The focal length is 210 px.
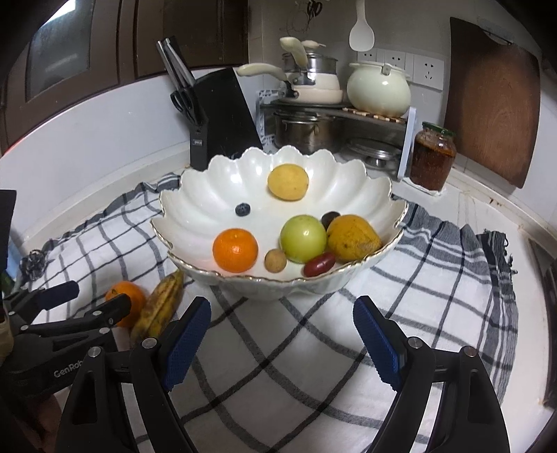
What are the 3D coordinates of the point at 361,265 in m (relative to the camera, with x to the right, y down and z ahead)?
(0.054, 0.017, 0.138)

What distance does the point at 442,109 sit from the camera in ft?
1.183

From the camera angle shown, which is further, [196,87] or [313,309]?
[196,87]

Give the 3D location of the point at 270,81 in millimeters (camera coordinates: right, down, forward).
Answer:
(-33, -452, 494)

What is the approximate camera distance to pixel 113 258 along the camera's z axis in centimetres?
23.9

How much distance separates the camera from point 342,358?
0.500ft

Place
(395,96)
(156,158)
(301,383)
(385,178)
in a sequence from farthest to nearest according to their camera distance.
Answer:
(156,158) > (395,96) > (385,178) > (301,383)

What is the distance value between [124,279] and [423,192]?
1.822 feet

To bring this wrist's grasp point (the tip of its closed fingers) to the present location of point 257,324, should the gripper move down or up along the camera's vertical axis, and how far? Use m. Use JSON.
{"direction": "down", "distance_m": 0.039}

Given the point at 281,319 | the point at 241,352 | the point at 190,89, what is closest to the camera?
the point at 241,352

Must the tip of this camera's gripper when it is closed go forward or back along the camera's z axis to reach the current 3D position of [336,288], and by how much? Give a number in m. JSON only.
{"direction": "forward", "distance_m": 0.040}

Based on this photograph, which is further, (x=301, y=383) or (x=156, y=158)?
(x=156, y=158)

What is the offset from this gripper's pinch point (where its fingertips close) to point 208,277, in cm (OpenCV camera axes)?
(-5.6, -0.8, 2.4)

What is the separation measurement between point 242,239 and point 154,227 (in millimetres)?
87

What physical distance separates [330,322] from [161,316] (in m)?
0.151

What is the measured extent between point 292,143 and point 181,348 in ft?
1.730

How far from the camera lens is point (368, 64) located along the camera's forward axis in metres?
0.323

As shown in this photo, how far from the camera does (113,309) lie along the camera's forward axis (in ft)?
0.388

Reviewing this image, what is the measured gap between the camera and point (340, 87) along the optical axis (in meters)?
0.462

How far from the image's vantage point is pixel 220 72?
0.330 m

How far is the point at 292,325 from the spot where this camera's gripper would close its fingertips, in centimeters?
6.4

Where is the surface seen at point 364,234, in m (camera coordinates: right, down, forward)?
(0.075, -0.004, 0.186)

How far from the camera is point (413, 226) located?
282 millimetres

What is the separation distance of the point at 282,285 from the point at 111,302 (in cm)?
13.2

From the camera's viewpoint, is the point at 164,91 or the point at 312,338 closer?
the point at 312,338

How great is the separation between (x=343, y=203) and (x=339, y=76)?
1.611 feet

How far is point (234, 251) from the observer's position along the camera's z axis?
19.8 cm
